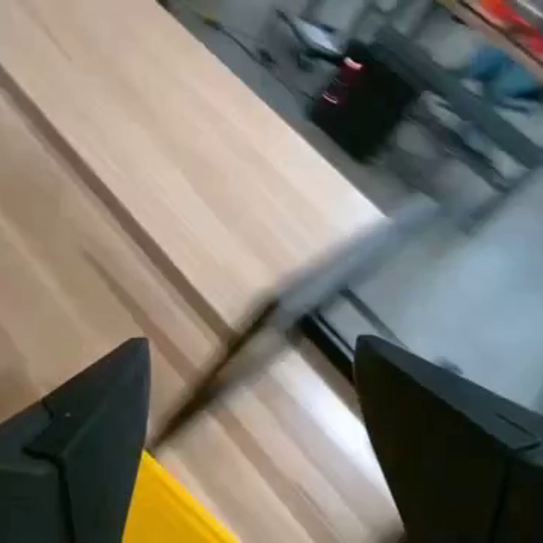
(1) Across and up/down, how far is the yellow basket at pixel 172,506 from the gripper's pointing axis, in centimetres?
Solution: 3.2 centimetres to the left and 15.8 centimetres down
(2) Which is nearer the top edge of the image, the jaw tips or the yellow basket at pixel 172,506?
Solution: the jaw tips
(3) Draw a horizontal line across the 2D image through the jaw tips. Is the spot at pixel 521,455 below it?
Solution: yes
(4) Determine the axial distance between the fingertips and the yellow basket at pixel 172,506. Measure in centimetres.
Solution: roughly 10.9 centimetres
